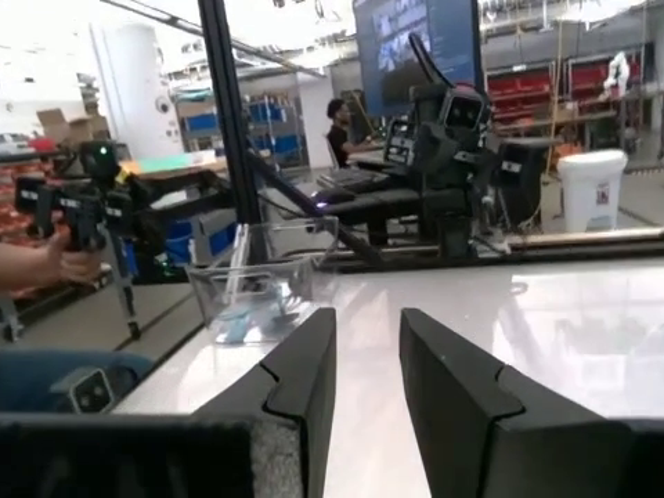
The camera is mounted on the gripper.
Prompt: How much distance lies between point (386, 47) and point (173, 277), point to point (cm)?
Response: 103.4cm

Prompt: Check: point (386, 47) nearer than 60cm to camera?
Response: no

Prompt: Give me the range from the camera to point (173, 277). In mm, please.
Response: 905mm

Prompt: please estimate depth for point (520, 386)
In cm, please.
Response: 6.8cm

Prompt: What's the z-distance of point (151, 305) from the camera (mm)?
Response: 3180mm

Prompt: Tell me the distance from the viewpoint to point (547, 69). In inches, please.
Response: 185.1in

